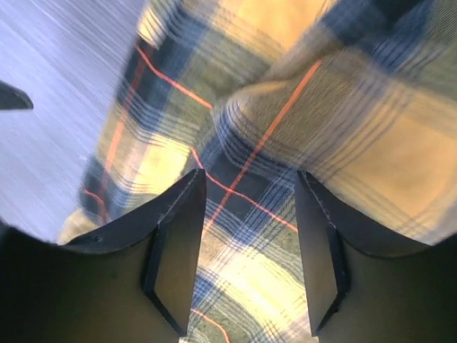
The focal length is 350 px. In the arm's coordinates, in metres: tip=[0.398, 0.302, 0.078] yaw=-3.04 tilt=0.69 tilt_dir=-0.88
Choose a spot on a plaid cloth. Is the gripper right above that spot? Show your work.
Plaid cloth: at (362, 127)
Where the gripper would land: (257, 170)
Error right in the picture ≈ 0.043 m
Error up in the picture ≈ 0.027 m
Picture right, in the arm's axes = (cos(yaw), sin(yaw)) = (cos(-3.04), sin(-3.04)) = (-0.995, -0.101)
Picture up, in the arm's axes = (-sin(yaw), cos(yaw)) = (0.101, -0.995)
Move = error right × picture right + error up × picture up = 0.043 × (-0.995, -0.101) + 0.027 × (0.101, -0.995) = (-0.040, -0.031) m
Goal = tip + move = (0.398, 0.302) + (-0.040, -0.031) = (0.358, 0.271) m
Distance to move = √((-0.040)² + (-0.031)²) = 0.051 m
Lined up (within 0.02 m)? 0.051 ≥ 0.02, so no
